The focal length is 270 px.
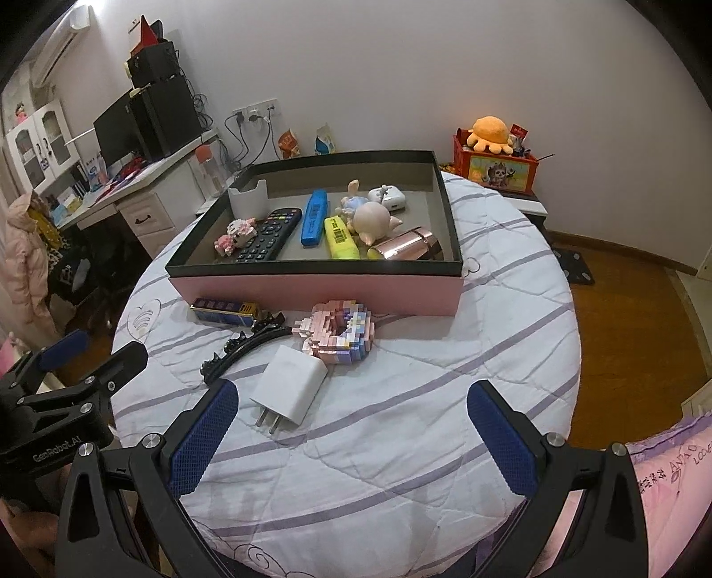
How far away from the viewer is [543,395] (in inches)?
6.42

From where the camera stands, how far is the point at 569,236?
1.184 meters

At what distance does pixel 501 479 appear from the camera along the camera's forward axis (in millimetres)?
133

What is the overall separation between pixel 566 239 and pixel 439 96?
1067 mm

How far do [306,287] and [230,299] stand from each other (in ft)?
0.284

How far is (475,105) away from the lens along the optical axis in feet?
2.754

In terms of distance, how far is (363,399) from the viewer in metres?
0.188

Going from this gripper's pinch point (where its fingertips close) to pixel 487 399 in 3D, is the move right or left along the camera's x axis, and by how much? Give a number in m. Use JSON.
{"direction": "right", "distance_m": 0.051}

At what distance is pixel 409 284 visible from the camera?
0.204 m

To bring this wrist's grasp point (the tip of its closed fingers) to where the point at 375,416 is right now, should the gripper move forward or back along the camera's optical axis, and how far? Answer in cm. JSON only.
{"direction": "forward", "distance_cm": 4.9}

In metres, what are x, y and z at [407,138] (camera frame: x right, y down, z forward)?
(0.252, -0.736, 1.036)

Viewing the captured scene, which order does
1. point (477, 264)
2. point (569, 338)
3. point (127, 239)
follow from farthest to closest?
point (127, 239)
point (477, 264)
point (569, 338)

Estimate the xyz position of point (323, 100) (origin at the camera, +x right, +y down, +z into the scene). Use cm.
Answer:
(-11.8, -88.8, 94.9)

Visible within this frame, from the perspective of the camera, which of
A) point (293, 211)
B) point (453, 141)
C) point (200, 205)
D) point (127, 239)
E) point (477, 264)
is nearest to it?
point (477, 264)

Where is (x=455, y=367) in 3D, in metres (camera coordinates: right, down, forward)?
(0.079, 0.047, 0.192)

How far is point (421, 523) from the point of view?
12.7 cm

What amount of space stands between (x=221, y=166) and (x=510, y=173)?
4.367ft

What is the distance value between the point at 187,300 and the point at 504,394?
318 mm

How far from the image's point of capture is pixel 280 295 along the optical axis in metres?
0.235

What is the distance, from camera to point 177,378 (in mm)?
215

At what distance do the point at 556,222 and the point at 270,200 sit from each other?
1513 mm

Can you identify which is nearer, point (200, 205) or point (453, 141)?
point (453, 141)

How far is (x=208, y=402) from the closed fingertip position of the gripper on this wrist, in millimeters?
68

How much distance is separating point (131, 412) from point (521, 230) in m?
0.477

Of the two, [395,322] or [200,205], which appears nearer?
[395,322]

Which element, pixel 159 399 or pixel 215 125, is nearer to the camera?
pixel 159 399

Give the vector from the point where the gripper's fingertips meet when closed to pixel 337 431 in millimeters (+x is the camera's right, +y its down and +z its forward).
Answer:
(-11, 51, 46)
